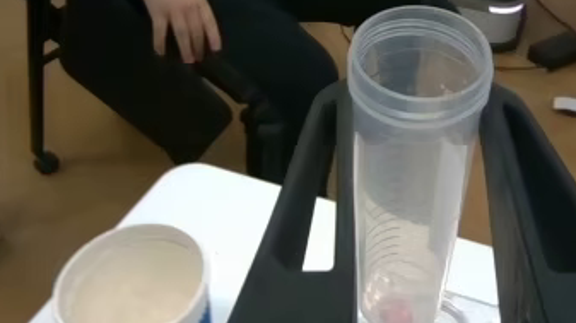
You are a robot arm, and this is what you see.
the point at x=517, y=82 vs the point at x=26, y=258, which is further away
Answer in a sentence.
The point at x=517, y=82 is farther.

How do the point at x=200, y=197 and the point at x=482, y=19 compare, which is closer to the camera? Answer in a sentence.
Pretty sure it's the point at x=200, y=197.

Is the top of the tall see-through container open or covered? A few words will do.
Open, with no lid

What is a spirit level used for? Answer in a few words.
Checking that surfaces are level

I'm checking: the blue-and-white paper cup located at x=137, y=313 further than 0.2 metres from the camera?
Yes.

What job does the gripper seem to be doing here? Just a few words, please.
Handling a clear plastic container

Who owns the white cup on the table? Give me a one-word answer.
Unknown

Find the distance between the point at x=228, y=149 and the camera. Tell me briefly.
Approximately 1.57 metres.

